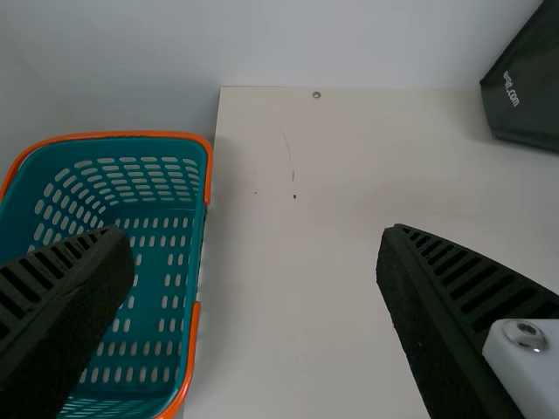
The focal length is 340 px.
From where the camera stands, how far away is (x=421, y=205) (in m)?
0.497

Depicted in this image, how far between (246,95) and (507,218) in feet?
1.491

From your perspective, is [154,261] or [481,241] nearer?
[481,241]

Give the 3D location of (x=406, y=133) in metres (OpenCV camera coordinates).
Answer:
(0.209, -0.117, 0.560)

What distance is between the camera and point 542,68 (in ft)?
1.537

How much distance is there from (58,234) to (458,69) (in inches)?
27.63

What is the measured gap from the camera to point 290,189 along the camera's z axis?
509 millimetres

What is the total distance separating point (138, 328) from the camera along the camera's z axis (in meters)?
0.546

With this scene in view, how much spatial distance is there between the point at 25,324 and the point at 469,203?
0.544 m

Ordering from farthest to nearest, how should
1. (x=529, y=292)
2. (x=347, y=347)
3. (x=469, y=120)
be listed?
1. (x=469, y=120)
2. (x=347, y=347)
3. (x=529, y=292)

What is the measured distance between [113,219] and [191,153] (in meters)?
0.242

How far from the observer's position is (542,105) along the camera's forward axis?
0.476 meters

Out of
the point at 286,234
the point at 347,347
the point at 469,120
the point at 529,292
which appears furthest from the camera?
the point at 469,120

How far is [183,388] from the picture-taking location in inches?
12.51

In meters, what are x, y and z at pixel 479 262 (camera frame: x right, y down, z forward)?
(0.051, 0.015, 0.087)

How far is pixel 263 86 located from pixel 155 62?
0.605 ft

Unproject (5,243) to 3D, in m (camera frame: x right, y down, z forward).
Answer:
(-0.342, 0.049, 0.422)

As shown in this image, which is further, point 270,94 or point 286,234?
point 270,94

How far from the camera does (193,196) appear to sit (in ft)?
2.005

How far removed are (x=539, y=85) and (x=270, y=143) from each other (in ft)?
1.307

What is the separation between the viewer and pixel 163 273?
1.935 ft

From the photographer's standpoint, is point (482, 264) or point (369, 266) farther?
point (369, 266)

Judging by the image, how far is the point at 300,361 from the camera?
0.399m
